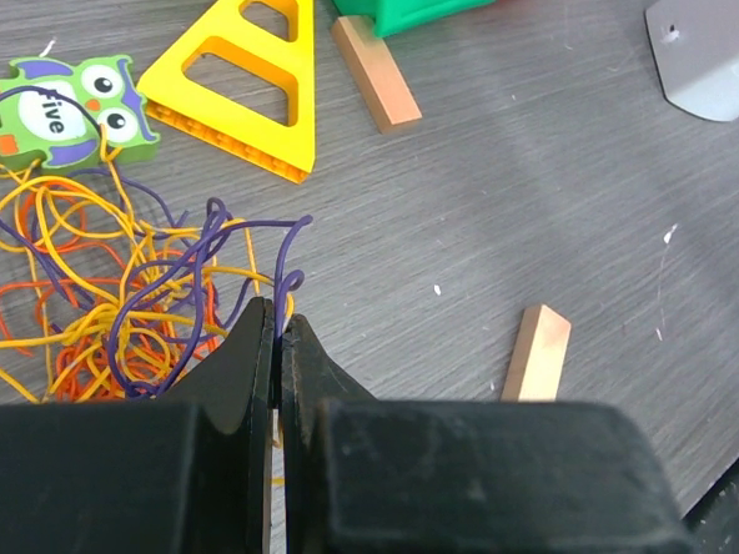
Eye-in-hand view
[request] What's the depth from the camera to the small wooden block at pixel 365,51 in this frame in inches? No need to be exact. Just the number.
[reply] 13
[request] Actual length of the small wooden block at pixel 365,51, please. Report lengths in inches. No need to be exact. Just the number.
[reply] 3
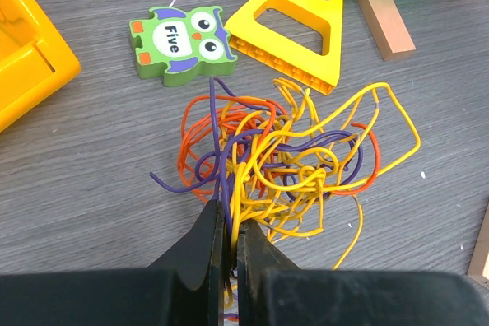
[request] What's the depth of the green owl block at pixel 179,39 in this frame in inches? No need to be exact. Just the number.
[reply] 10
